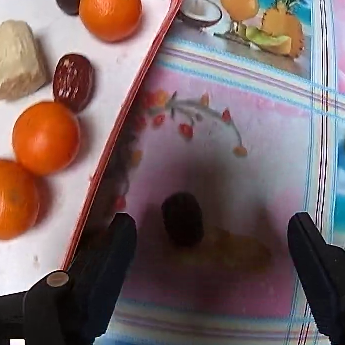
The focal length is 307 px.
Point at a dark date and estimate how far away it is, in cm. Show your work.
Location: (183, 218)
Opposite edges: (178, 191), (187, 248)
Span in pixels = sqrt((187 - 178)**2 + (248 - 191)**2) = 58 px
Real span ~ 2.8 cm
Distance from the camera = focal length * real span / span in pixels = 307 * 2.8 / 58 = 14.8 cm
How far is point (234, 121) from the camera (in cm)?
17.6
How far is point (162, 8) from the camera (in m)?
0.19
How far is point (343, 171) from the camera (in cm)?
18.4
